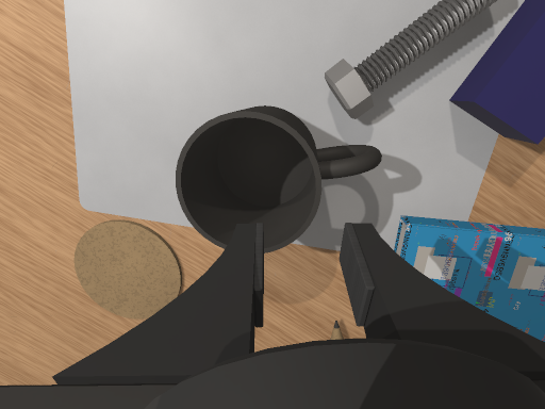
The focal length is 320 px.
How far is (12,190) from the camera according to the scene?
0.28 m

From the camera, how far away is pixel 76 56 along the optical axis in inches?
9.22

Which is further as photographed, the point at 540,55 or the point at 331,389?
the point at 540,55

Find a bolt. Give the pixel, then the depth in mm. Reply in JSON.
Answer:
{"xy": [398, 53], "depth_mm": 191}

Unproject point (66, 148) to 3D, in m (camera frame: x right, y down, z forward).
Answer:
(-0.165, -0.045, 0.258)

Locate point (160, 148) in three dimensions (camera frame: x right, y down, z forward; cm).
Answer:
(-8.7, -4.3, 25.0)

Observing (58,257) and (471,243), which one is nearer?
(471,243)

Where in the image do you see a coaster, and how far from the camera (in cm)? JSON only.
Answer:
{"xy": [128, 268], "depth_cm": 28.4}

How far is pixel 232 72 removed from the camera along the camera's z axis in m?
0.23

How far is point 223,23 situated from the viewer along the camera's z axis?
0.714 feet

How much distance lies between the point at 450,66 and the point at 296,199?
0.13m

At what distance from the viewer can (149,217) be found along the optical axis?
27.0 centimetres

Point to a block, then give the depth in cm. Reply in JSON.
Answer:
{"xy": [511, 79], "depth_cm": 18.0}

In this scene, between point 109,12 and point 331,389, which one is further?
point 109,12

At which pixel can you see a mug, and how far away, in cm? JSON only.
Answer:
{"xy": [260, 175], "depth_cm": 24.5}

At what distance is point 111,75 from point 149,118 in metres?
0.04

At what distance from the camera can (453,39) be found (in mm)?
207

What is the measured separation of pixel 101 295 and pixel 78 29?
0.22m

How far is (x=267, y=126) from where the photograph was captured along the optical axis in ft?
0.76

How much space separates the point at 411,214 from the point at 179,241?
0.19 meters

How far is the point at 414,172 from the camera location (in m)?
0.24
